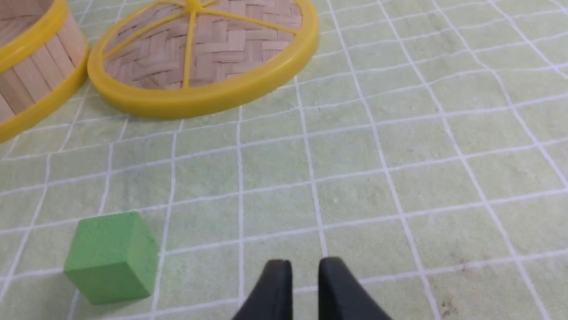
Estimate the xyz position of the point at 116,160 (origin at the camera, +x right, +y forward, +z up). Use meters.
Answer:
(-0.130, 0.361, 0.000)

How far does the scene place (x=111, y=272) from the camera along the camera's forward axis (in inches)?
9.61

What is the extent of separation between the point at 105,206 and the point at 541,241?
0.275m

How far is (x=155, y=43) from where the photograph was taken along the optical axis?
1.426 feet

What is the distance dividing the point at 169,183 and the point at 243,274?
0.101 metres

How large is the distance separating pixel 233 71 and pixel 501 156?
0.219 metres

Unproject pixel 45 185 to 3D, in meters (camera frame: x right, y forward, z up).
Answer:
(-0.180, 0.351, -0.020)

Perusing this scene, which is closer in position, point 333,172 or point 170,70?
point 333,172

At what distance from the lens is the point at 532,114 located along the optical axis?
32.3 cm

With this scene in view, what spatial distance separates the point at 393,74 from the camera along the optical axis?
386 mm

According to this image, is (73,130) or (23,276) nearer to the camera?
(23,276)

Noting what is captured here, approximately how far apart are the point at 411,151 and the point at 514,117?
77 millimetres

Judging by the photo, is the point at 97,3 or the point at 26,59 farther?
the point at 97,3

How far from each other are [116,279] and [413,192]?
18.1 centimetres

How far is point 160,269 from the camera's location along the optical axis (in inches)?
10.91

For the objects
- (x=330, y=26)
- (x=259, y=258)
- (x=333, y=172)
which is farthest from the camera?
(x=330, y=26)

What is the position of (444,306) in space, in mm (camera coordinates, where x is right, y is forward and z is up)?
(80, 231, -74)

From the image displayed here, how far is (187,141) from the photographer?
0.361 meters

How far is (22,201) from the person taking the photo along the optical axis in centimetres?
34.3

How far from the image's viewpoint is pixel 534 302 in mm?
226

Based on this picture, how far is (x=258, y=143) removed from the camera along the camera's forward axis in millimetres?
348

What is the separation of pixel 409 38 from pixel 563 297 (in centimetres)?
26.8

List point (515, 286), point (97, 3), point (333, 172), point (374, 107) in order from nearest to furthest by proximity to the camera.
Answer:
point (515, 286)
point (333, 172)
point (374, 107)
point (97, 3)
